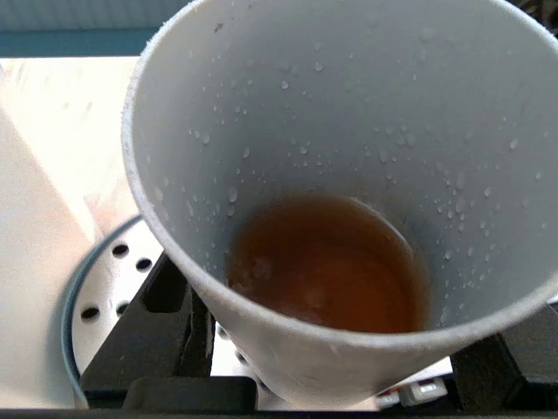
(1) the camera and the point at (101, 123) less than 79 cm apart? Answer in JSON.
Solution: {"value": true}
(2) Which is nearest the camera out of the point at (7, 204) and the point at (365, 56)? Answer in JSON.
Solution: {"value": "point at (365, 56)"}
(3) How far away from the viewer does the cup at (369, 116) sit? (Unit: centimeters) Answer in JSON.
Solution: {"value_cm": 9.2}
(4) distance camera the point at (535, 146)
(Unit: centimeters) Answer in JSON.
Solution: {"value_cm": 6.2}
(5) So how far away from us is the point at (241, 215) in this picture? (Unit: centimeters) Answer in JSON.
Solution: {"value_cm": 10.8}
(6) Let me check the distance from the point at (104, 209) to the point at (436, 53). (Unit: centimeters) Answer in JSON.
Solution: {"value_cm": 25.7}
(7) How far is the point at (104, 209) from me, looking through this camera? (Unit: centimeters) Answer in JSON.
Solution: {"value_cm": 27.5}
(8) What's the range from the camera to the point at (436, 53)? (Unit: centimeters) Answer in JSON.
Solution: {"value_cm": 7.4}
